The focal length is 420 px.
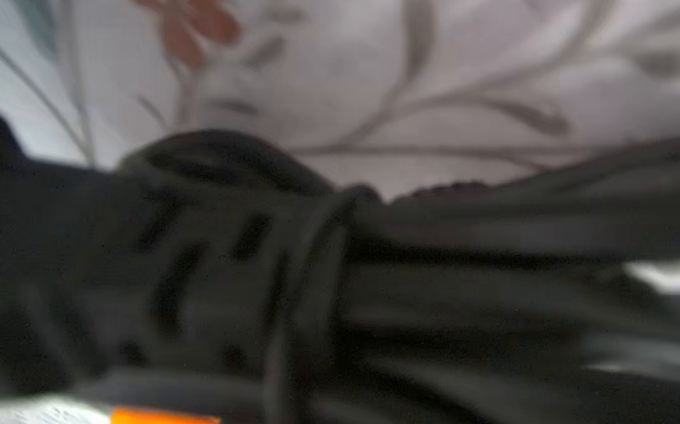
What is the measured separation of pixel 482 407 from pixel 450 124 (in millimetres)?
31

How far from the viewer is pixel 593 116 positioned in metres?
0.04

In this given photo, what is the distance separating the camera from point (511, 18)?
40 mm

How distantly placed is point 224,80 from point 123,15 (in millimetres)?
14

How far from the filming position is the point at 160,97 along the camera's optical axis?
0.06m

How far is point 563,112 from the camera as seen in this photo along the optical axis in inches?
1.80

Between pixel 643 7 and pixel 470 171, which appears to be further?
pixel 470 171

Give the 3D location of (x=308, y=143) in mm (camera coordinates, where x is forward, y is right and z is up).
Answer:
(61, -4, 9)

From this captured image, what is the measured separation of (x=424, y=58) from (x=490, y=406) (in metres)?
0.04

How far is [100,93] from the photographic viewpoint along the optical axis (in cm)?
6.6

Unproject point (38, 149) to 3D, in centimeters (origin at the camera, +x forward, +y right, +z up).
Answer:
(8.3, -5.6, 1.1)

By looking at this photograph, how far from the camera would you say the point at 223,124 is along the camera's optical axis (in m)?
0.06

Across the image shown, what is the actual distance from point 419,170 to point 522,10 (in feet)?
0.08

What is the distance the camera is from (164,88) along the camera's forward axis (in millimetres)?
61

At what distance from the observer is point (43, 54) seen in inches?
2.50

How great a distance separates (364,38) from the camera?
1.83 inches

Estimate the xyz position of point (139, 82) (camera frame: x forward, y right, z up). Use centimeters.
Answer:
(6.2, -2.9, 1.8)
